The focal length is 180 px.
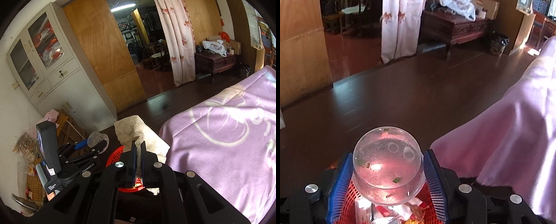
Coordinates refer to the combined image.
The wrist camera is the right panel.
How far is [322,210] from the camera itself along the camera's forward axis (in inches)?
2.33

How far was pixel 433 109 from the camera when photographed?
1297mm

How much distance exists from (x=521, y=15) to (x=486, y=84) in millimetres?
1302

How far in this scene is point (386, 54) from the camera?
1.787 meters

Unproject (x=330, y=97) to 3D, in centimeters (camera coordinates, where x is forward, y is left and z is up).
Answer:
(124.6, 67.1, 11.3)

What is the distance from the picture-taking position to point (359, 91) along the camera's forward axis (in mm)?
1343

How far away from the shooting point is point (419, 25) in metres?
1.748

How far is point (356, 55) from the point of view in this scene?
194.3cm

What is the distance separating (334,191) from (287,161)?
104.2 cm

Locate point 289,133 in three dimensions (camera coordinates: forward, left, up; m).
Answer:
(0.927, 0.829, -0.150)

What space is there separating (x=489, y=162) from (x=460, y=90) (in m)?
1.321

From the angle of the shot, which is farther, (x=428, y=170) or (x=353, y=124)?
(x=353, y=124)

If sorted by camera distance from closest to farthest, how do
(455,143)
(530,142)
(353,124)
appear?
(530,142)
(455,143)
(353,124)

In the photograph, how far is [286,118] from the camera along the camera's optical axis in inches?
39.65

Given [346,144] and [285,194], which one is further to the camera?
[346,144]

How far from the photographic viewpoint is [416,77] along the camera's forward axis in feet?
5.087

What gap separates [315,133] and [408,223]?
36.86 inches
